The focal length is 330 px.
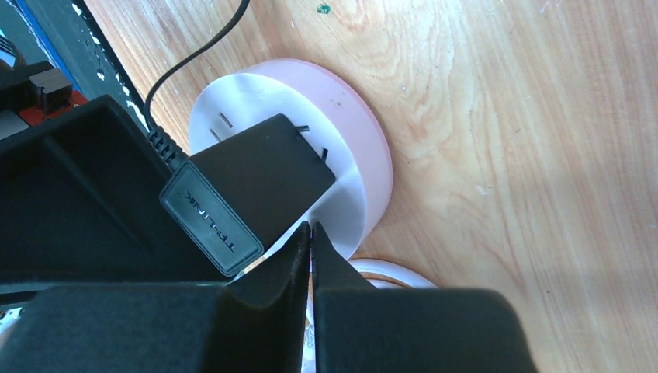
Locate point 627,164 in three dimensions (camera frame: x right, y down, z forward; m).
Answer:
(0.096, -0.007, 0.106)

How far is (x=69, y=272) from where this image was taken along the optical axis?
0.097 m

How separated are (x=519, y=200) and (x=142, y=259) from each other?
139mm

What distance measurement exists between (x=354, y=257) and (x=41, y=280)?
137 millimetres

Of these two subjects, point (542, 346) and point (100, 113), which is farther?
point (542, 346)

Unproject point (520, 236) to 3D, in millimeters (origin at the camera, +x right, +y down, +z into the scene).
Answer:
(79, 21, 134)

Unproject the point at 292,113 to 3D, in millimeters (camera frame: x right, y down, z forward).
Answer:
(-13, -27, 128)

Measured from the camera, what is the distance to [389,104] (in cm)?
13.8

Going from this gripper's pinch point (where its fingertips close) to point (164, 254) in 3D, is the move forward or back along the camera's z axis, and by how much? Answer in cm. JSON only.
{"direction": "back", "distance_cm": 3.3}

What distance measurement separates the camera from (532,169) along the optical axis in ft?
0.395

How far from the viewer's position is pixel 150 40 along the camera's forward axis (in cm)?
19.7

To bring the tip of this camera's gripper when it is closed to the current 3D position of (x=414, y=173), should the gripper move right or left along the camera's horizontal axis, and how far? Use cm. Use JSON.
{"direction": "right", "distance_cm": 4.5}

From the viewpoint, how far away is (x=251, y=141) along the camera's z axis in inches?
4.33

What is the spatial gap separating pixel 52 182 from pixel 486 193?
15.3cm

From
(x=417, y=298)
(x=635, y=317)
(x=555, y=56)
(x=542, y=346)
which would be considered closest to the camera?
(x=417, y=298)

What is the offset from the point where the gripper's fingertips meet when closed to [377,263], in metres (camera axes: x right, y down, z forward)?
(0.033, 0.022, 0.028)

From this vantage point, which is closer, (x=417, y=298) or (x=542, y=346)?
(x=417, y=298)

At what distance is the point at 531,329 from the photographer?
0.492ft

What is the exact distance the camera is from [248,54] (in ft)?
0.540

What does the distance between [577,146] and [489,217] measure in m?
0.041

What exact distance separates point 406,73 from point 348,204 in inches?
2.20

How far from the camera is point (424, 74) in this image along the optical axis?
0.126 m

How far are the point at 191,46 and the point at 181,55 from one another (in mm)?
11

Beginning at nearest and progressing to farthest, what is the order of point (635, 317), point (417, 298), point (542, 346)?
point (417, 298), point (635, 317), point (542, 346)

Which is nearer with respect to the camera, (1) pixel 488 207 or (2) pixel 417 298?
(2) pixel 417 298

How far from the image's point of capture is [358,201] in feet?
0.434

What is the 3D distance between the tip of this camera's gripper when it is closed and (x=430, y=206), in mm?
54
